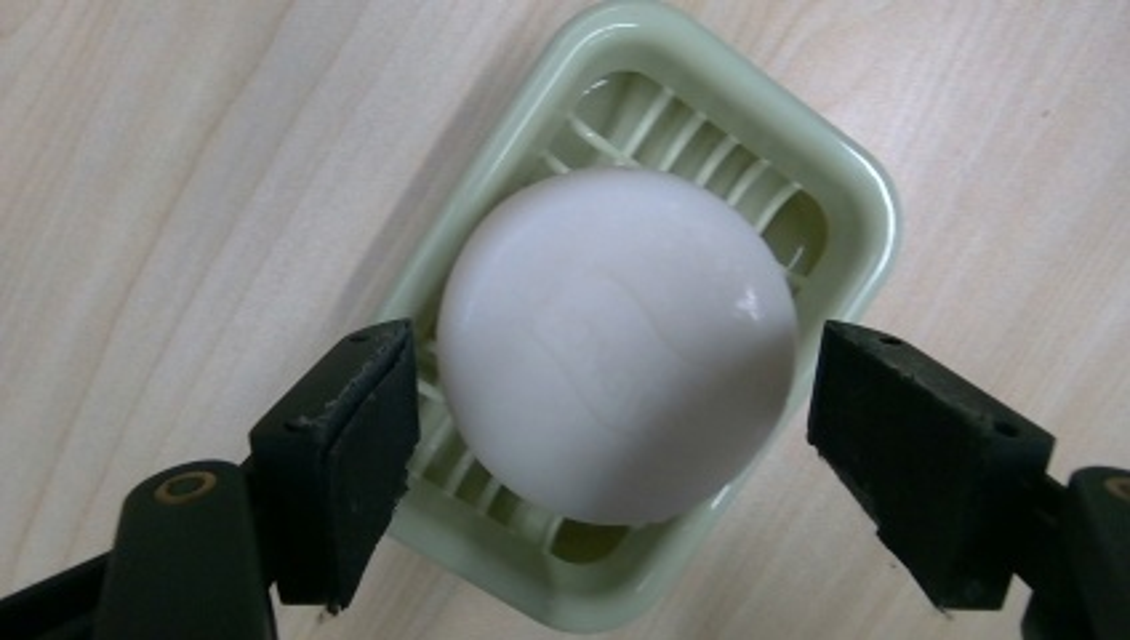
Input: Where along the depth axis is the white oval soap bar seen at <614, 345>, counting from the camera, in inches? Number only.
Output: 3.9
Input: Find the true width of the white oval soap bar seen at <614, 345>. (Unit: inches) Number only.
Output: 2.4
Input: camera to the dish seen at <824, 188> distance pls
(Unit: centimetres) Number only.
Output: 12.5
